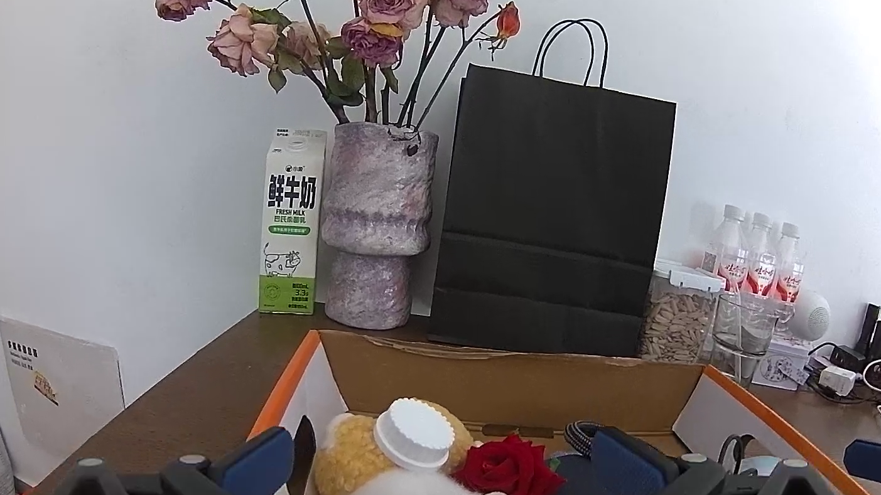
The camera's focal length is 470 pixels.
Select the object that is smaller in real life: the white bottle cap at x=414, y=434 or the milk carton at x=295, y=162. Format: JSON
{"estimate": "white bottle cap"}
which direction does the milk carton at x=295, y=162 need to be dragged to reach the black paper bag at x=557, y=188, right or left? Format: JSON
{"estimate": "right"}
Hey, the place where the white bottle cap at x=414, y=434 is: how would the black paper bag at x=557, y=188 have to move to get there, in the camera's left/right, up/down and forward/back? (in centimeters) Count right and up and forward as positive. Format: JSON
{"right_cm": -14.3, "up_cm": -20.1, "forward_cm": -28.8}
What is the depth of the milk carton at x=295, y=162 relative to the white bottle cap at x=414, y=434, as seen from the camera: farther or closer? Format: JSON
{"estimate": "farther"}
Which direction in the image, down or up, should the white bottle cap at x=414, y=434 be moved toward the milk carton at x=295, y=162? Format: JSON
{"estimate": "up"}
